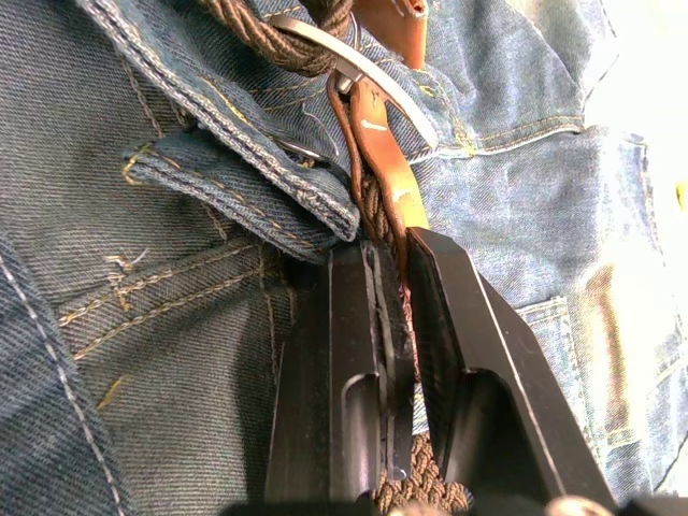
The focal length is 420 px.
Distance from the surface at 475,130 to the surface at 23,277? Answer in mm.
174 mm

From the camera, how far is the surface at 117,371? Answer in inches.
3.1 in

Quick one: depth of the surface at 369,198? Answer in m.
0.093 m

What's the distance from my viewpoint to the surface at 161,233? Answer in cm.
9.0 cm

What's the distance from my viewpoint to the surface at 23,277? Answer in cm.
7.2 cm

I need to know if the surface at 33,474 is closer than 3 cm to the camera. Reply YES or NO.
NO

